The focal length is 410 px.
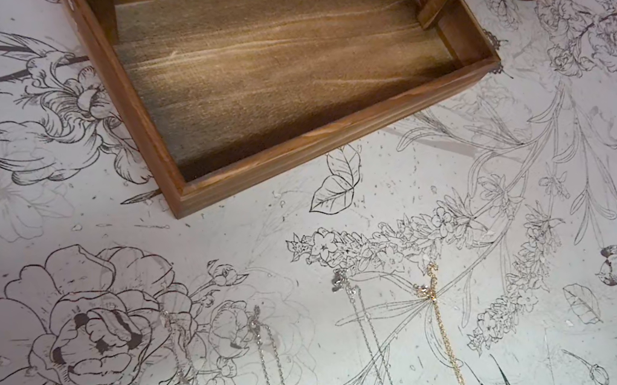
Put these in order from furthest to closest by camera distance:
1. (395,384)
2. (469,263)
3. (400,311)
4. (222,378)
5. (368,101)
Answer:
(368,101) → (469,263) → (400,311) → (395,384) → (222,378)

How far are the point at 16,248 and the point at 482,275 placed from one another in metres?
0.31

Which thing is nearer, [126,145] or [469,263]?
[126,145]

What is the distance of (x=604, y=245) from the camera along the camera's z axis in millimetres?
378

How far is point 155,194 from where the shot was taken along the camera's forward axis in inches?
10.30

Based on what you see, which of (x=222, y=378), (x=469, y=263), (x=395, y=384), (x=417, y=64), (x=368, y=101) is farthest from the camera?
(x=417, y=64)

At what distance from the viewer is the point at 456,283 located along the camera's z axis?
30.7 centimetres

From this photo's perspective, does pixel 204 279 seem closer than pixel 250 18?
Yes

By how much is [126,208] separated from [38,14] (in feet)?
0.43

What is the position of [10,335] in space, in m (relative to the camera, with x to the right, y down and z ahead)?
(-0.149, 0.069, 0.212)

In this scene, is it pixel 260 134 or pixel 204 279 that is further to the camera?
pixel 260 134

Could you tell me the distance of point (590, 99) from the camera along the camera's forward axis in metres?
0.46

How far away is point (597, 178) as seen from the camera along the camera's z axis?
412mm

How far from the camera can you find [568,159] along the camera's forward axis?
0.41 m

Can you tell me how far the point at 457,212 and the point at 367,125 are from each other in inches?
4.20

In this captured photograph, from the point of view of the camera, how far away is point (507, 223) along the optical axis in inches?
13.67

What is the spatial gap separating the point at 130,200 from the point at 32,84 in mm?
86

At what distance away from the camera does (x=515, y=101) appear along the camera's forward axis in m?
0.41

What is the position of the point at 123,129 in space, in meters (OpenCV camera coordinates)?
(-0.114, -0.035, 0.272)

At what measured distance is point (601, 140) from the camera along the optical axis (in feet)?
1.44

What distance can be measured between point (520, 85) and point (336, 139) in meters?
0.25

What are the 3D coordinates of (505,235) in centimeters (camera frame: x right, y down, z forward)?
(17.4, 3.6, 34.2)

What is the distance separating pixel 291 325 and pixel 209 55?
188 mm
